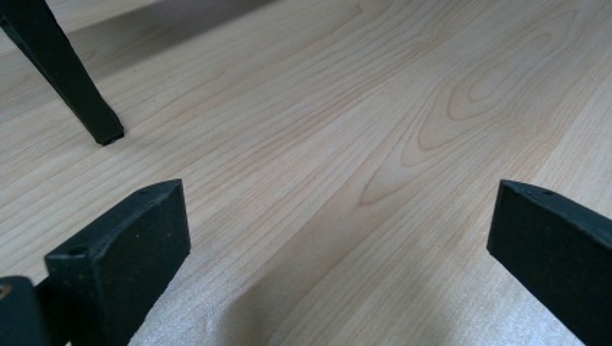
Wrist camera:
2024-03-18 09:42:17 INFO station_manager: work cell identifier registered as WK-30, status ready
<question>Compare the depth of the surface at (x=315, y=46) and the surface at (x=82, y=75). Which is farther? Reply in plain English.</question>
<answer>That's the surface at (x=315, y=46).</answer>
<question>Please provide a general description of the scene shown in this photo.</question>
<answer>The photo shows a pale surface with a wood-grain pattern, seen from close above. Dark gripper fingers enter the view at the lower left and the right edge. A slender dark post or leg stands on the surface at the upper left.</answer>
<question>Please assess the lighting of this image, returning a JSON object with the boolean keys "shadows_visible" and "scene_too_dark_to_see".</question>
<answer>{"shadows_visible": true, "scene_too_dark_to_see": false}</answer>
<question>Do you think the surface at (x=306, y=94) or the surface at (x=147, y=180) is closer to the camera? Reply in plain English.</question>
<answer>The surface at (x=147, y=180) is nearer the lens.</answer>
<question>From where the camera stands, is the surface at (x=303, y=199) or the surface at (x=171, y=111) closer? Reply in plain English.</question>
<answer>It looks like the surface at (x=303, y=199) is nearer.</answer>
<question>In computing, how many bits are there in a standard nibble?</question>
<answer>Four bits</answer>
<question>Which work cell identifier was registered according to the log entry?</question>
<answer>WK-30</answer>
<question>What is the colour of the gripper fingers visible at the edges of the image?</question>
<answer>Black</answer>
